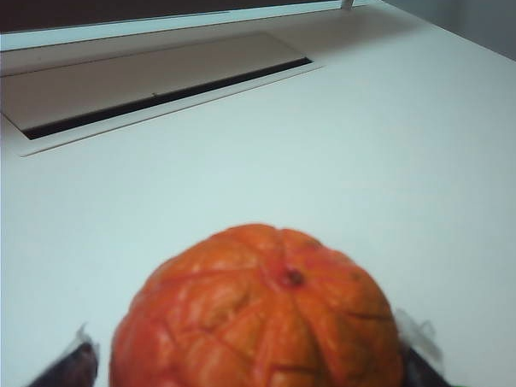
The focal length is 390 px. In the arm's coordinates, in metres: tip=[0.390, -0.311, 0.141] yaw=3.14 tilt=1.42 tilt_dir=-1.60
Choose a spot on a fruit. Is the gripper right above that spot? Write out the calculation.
Fruit: pixel (260, 317)
Spot straight below the gripper: (242, 357)
Gap right in the picture ≈ 0.001 m
Gap up in the picture ≈ -0.005 m (measured parallel to the ground, though from here the point appears above the landing spot)
Picture right, in the arm's axes = (cos(yaw), sin(yaw)) = (cos(3.14), sin(3.14)) = (-1.000, 0.002)
Picture up, in the arm's axes = (-sin(yaw), cos(yaw)) = (-0.002, -1.000)
Move = gap right · picture right + gap up · picture up = 0.001 · (-1.000, 0.002) + (-0.005) · (-0.002, -1.000) = (-0.001, 0.005) m
Goal = tip + move = (0.390, -0.311) + (-0.001, 0.005) = (0.389, -0.306) m
Length of the move = √((-0.001)² + 0.005²) = 0.005 m
Lined up (within 0.02 m)? 0.005 < 0.02, so yes
